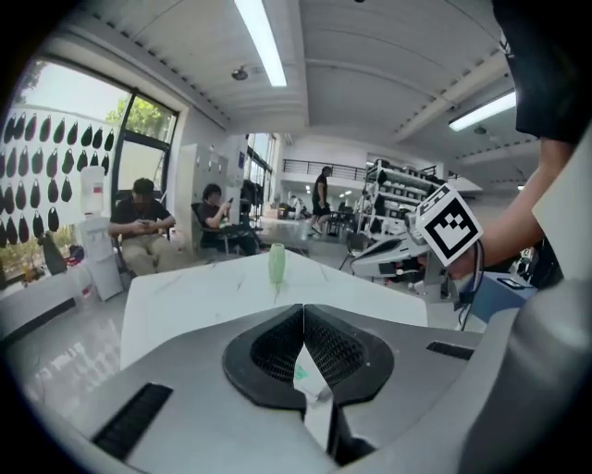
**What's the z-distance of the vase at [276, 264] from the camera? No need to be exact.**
17 inches.

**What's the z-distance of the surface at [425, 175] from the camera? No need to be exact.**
84 inches.

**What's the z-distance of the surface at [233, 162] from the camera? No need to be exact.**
128 inches.

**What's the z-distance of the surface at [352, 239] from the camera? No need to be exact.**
90 inches.

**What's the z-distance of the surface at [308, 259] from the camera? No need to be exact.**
27 inches.

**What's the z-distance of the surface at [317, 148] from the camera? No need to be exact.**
171 inches.

